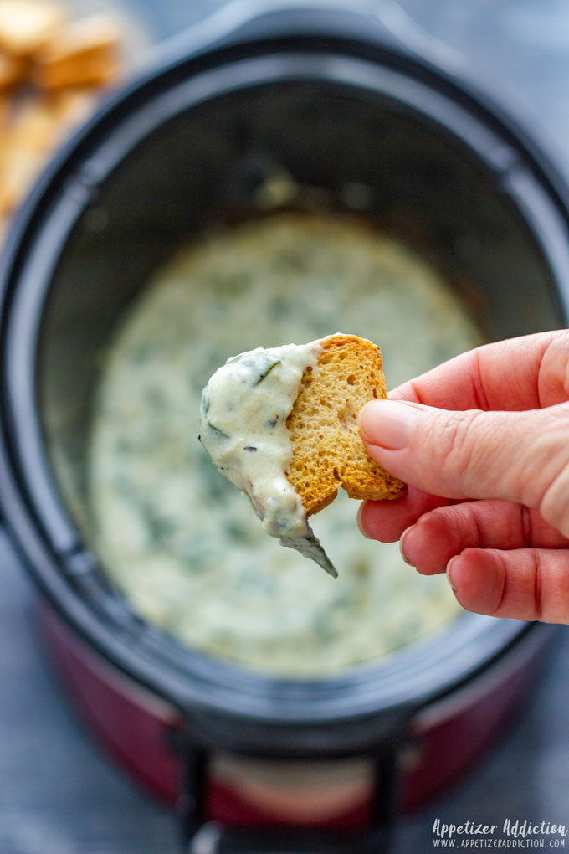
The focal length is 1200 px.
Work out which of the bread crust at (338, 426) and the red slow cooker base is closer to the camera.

The bread crust

